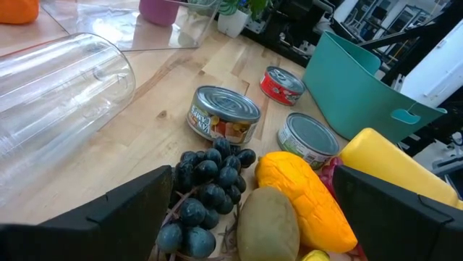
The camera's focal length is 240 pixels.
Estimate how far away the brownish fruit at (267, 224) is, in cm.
19.1
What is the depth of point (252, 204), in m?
0.194
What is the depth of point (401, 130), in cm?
42.5
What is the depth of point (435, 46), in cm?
60.4
